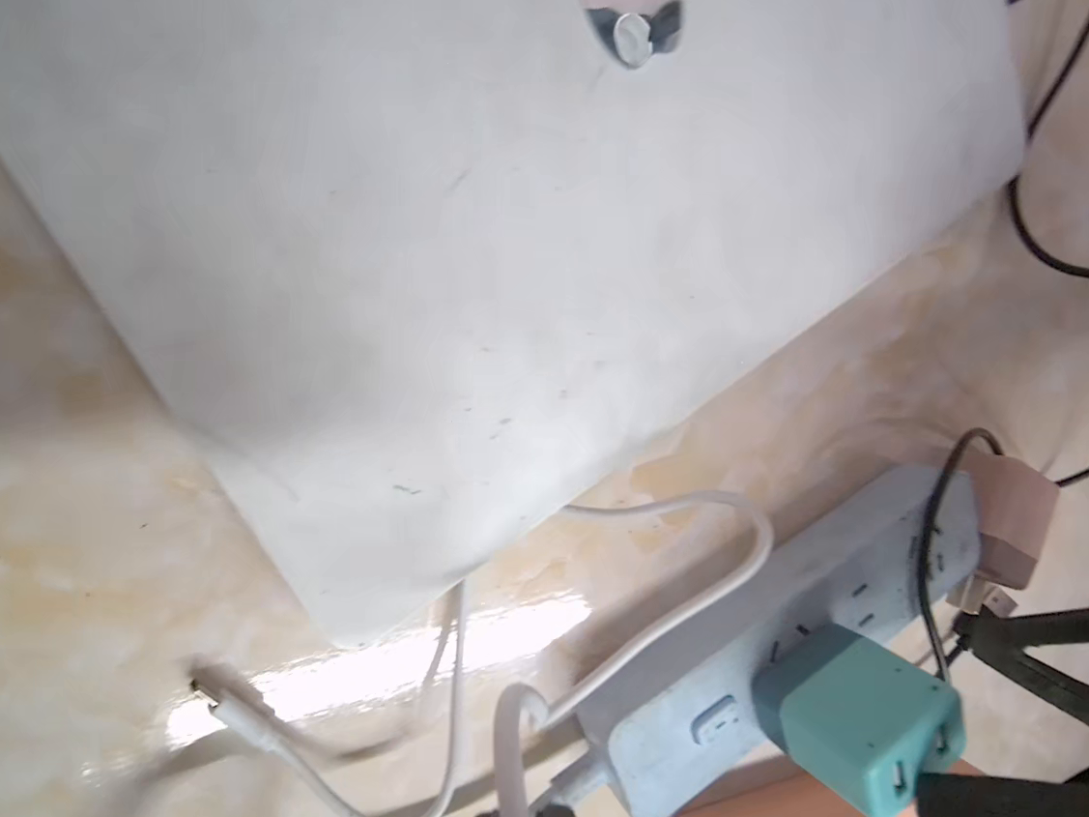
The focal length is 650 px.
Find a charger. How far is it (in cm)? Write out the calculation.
Location: (855, 711)
Opposite edges: (813, 775), (901, 659)
Apparent size = √((901 - 813)² + (775 - 659)²) = 146 px
Physical size ≈ 4.3 cm
Depth = focal length × physical size / apparent size = 650 × 4.3 / 146 = 19.1 cm
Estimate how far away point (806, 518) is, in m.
0.252
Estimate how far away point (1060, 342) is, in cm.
29.7
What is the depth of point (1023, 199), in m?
0.269
